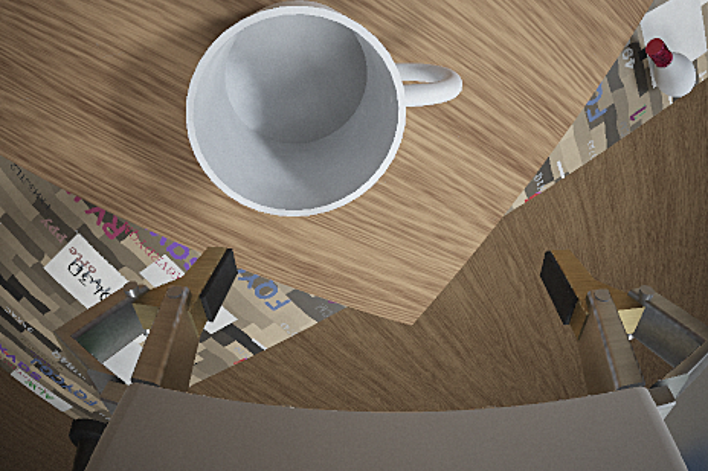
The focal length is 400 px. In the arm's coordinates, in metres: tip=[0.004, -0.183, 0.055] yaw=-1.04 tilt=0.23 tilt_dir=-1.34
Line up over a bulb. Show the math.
Bulb: pixel (670, 69)
Where the gripper would land: (340, 120)
Offset right in the image ≈ 0.242 m
Offset up in the image ≈ 0.042 m
Image right, in the arm's axes = (cos(yaw), sin(yaw)) = (cos(-1.04), sin(-1.04)) = (0.506, -0.862)
Image up, in the arm's axes = (-sin(yaw), cos(yaw)) = (0.862, 0.506)
Move = offset right * image right + offset up * image up = 0.242 * (0.506, -0.862) + 0.042 * (0.862, 0.506) = (0.159, -0.187) m
Target = tip + move = (0.004, -0.183) + (0.159, -0.187) = (0.163, -0.370) m
Distance to move = sqrt(0.159^2 + (-0.187)^2) = 0.245 m
Lined up already (within 0.02 m)? 0.245 >= 0.02, so no
